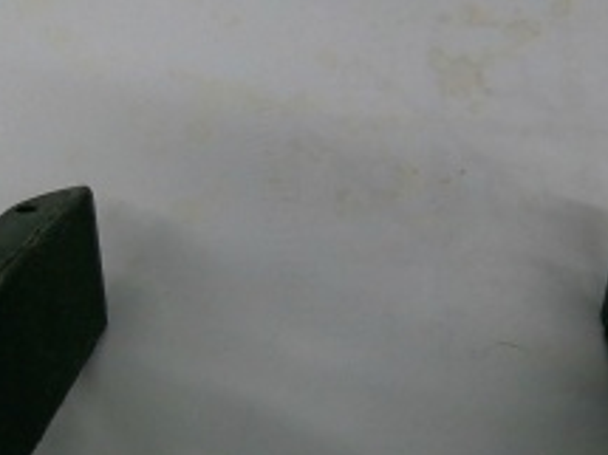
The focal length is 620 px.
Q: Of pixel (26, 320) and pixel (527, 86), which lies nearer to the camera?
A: Pixel (26, 320)
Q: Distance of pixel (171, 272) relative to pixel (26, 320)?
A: 5.3cm
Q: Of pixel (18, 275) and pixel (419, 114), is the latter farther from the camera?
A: Yes
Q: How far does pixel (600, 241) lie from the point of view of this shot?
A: 13.1cm
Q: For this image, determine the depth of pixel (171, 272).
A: 13.0cm
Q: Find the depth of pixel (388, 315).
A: 12.7cm
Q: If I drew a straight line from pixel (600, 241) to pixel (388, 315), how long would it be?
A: 4.8cm
